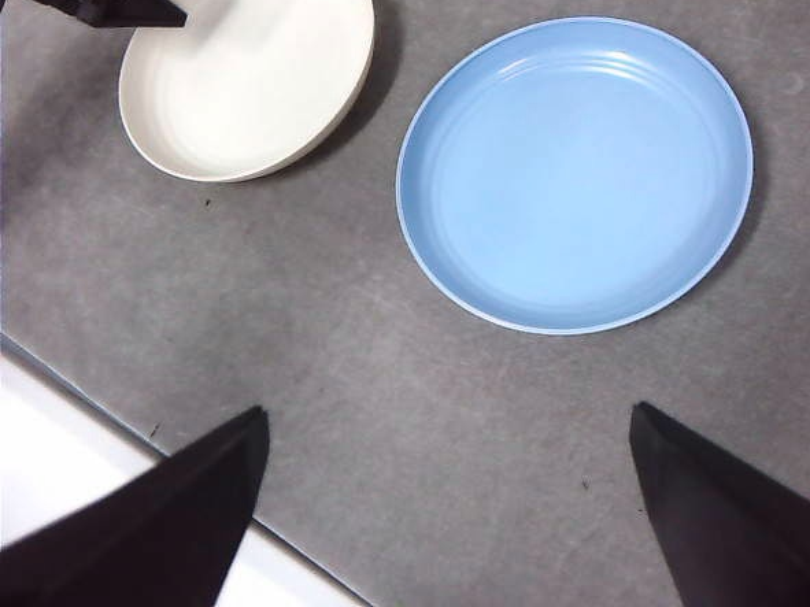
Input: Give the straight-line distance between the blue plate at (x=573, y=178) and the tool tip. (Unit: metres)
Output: 0.274 m
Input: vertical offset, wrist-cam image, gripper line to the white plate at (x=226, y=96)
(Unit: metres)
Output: 0.030 m up
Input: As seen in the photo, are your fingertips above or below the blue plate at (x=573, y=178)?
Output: Below
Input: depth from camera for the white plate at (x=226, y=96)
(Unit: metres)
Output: 0.461 m
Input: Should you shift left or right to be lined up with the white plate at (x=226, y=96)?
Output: Left
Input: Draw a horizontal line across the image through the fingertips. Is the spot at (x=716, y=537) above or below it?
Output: Below
